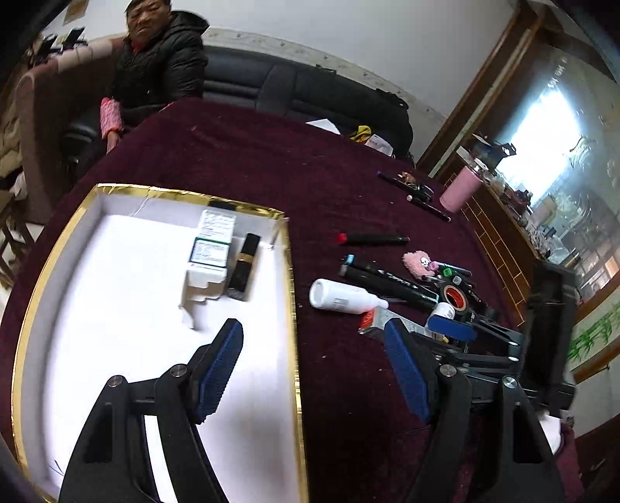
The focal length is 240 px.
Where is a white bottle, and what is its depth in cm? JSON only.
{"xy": [330, 296], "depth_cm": 22.8}
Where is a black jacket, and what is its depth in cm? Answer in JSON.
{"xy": [154, 86], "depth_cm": 51.1}
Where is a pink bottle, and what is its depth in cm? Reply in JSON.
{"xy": [468, 182], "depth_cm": 51.5}
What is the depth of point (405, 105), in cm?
128.2
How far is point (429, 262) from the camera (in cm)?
34.3
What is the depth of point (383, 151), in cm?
119.5
